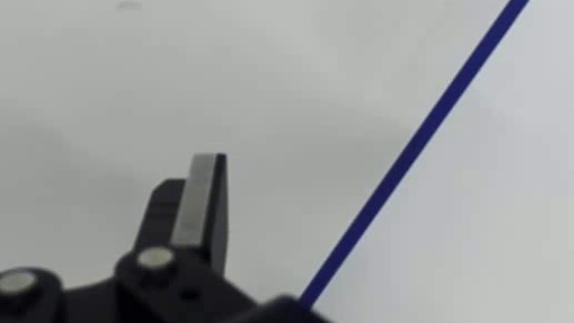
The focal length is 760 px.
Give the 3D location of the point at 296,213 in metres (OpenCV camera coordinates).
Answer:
(0.004, 0.019, 0.284)

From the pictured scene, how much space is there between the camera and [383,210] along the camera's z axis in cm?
29.1

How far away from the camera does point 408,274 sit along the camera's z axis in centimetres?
30.5

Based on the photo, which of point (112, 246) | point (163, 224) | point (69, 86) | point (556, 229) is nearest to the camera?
point (163, 224)

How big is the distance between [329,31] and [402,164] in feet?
0.197

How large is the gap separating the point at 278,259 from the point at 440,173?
69 millimetres

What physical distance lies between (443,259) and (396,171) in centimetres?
4.5

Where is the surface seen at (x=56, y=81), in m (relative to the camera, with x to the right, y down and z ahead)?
(-0.076, -0.026, 0.248)

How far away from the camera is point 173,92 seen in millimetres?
257

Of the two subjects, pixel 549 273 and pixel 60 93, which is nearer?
pixel 60 93

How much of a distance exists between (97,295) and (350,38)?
16.4cm

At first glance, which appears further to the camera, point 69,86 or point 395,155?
point 395,155

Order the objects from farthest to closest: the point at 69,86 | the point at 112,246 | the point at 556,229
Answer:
1. the point at 556,229
2. the point at 112,246
3. the point at 69,86

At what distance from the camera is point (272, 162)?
0.274 meters

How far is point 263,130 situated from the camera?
0.268 m

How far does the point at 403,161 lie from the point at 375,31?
0.052 meters

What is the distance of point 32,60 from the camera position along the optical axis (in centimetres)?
24.3

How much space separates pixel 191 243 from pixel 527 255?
8.72 inches

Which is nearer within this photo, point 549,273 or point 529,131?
point 529,131

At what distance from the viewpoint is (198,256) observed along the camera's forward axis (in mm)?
121

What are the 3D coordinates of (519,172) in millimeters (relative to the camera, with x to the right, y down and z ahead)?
(90, 4, 296)

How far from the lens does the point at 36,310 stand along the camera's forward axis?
0.342 feet

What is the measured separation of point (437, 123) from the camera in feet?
0.918
